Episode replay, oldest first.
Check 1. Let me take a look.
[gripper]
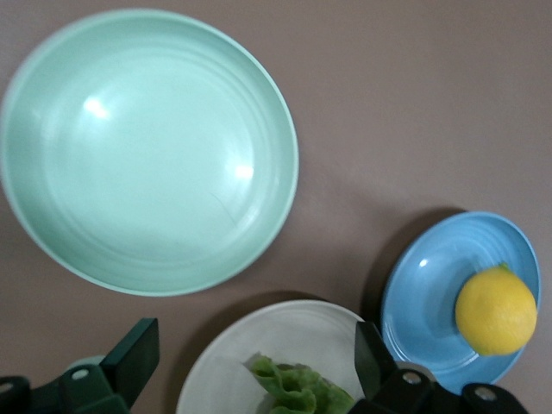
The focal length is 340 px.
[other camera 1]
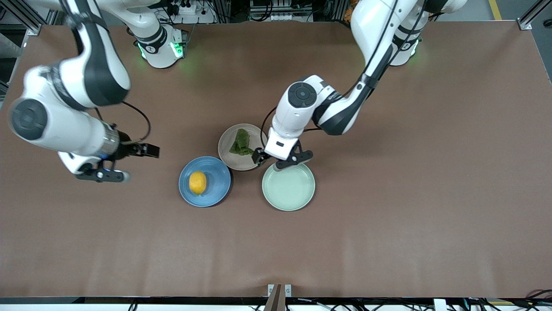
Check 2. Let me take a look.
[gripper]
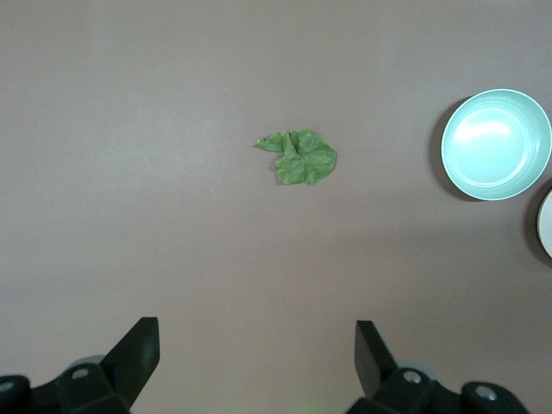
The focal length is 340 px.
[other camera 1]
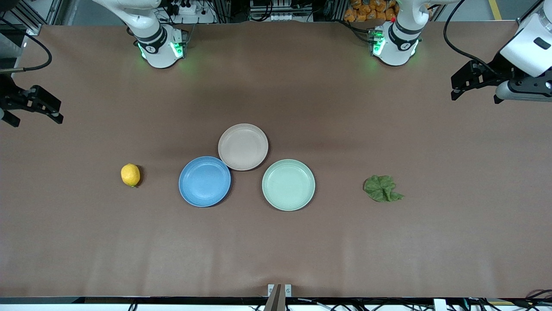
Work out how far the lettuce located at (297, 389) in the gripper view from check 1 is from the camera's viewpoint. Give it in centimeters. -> ~29.0 cm
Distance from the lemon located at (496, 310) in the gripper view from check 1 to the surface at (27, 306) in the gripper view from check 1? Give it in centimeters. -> ~39.4 cm
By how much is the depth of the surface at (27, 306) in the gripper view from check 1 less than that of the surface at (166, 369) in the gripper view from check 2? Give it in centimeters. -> 45.2 cm
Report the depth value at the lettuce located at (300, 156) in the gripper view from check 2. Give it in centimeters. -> ~61.3 cm
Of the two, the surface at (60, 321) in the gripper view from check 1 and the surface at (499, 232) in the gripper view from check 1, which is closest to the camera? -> The surface at (60, 321) in the gripper view from check 1
